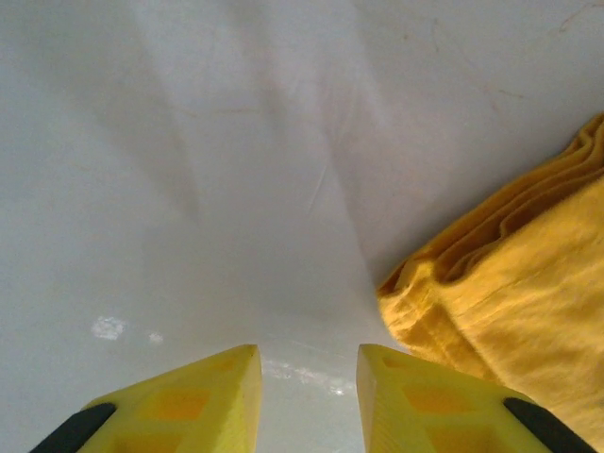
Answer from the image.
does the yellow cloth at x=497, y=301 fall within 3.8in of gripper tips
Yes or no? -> yes
